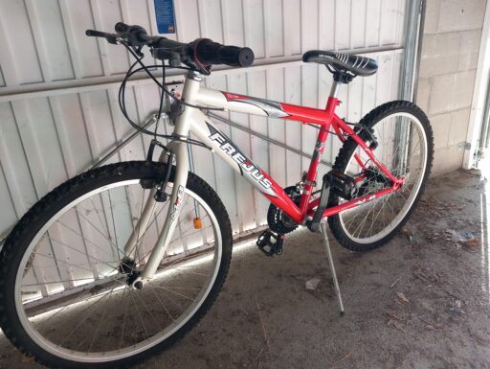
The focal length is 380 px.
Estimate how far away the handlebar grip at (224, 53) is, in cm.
71.2
